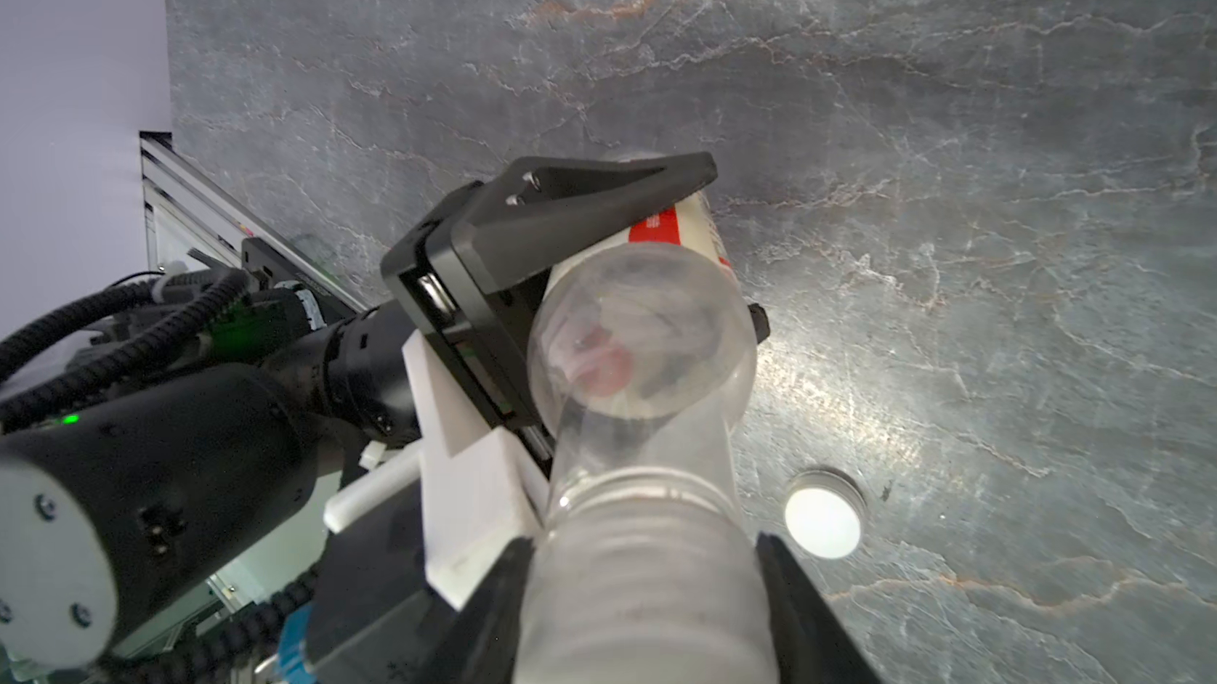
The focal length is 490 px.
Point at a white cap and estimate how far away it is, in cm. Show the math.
Location: (827, 507)
Edges: (814, 555), (835, 472)
Span in pixels = sqrt((835 - 814)**2 + (555 - 472)**2) = 86 px
Real span ~ 4.5 cm
Distance = focal length * real span / span in pixels = 490 * 4.5 / 86 = 25.6 cm
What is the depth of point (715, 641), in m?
0.063
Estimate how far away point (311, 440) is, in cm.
17.5
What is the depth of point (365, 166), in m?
0.371
